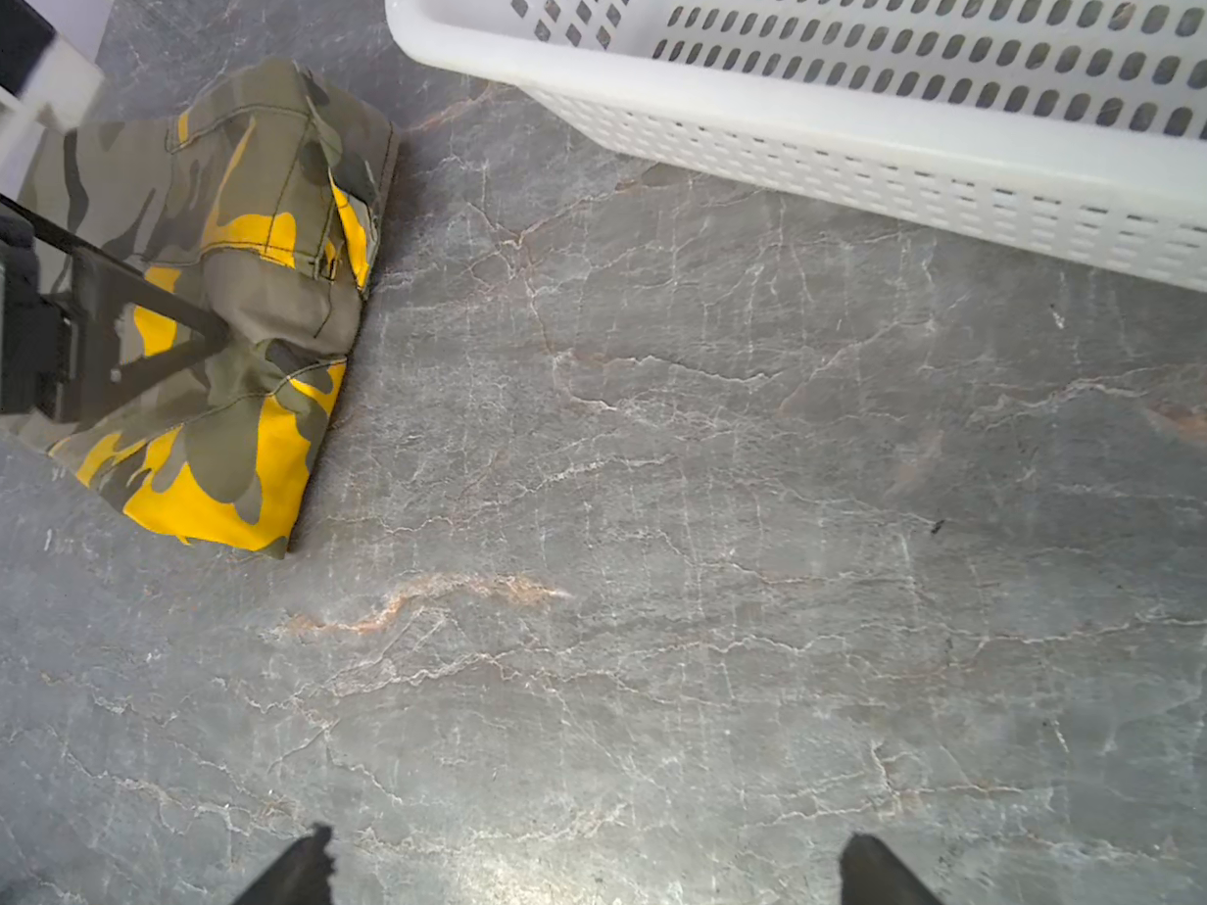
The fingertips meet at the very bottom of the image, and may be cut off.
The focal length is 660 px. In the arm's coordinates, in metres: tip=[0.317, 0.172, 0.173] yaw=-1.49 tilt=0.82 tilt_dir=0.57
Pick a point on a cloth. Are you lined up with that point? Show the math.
Cloth: pixel (236, 195)
Spot straight below the gripper: (779, 753)
Error right in the picture ~ -0.250 m
Error up in the picture ~ 0.256 m
Picture right, in the arm's axes = (cos(yaw), sin(yaw)) = (cos(-1.49), sin(-1.49)) = (0.081, -0.997)
Picture up, in the arm's axes = (-sin(yaw), cos(yaw)) = (0.997, 0.081)
Move = error right * picture right + error up * picture up = -0.250 * (0.081, -0.997) + 0.256 * (0.997, 0.081) = (0.235, 0.270) m
Goal = tip + move = (0.317, 0.172) + (0.235, 0.270) = (0.552, 0.442) m
Length of the move = sqrt(0.235**2 + 0.270**2) = 0.358 m
Lined up (within 0.02 m)? 0.358 >= 0.02, so no
